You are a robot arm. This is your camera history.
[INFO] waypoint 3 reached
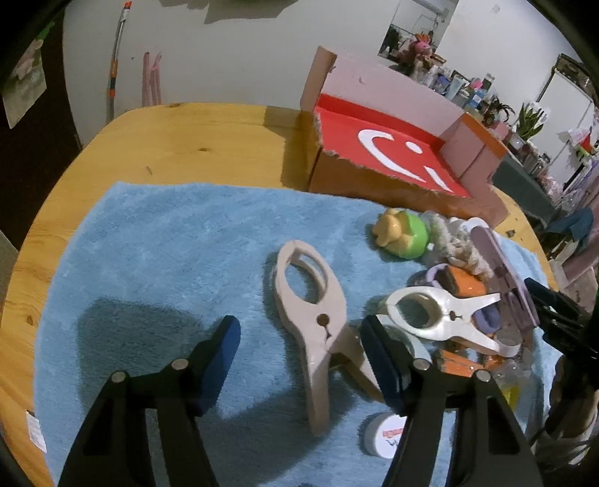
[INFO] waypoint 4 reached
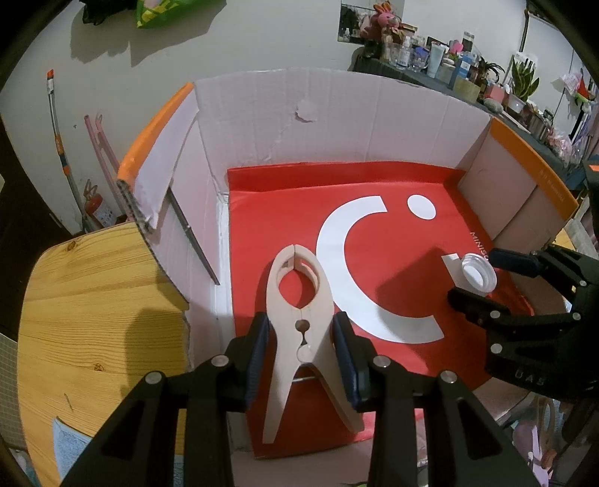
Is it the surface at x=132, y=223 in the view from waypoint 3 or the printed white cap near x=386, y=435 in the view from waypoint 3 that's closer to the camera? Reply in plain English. The nearer one is the printed white cap near x=386, y=435 in the view from waypoint 3.
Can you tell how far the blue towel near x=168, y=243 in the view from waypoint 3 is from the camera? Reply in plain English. Around 13.8 centimeters.
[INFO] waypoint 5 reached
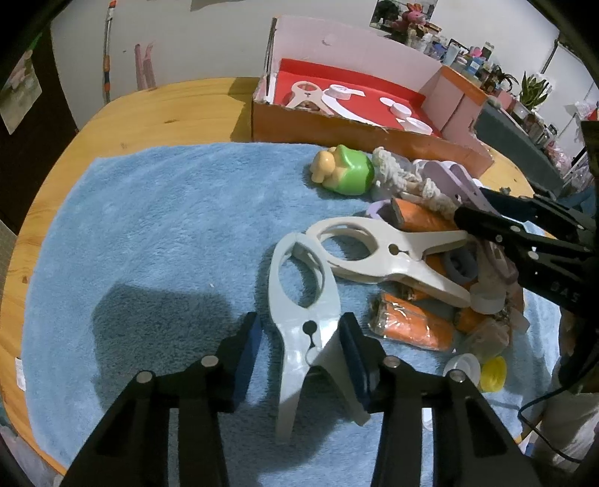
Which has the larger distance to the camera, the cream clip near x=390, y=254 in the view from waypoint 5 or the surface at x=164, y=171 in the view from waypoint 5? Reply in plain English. The more distant is the surface at x=164, y=171 in the view from waypoint 5.
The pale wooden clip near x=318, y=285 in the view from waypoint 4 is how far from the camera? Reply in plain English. I'd say 12.7 centimeters.
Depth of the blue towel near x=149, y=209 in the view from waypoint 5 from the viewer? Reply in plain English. 14.2 centimeters, roughly.
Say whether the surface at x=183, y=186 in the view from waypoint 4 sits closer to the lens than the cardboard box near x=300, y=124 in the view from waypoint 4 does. yes
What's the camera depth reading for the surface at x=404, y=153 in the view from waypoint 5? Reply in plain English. About 18.9 centimeters.
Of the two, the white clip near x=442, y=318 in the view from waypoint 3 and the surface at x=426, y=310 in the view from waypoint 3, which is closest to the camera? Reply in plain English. Should be the white clip near x=442, y=318 in the view from waypoint 3.
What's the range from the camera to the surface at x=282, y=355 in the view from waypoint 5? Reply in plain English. The surface at x=282, y=355 in the view from waypoint 5 sits about 11.7 centimeters away.
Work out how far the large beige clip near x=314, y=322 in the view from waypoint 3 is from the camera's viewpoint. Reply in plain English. Roughly 11.7 centimeters.
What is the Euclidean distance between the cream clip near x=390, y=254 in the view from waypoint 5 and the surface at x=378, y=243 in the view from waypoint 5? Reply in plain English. roughly 0.9 centimeters
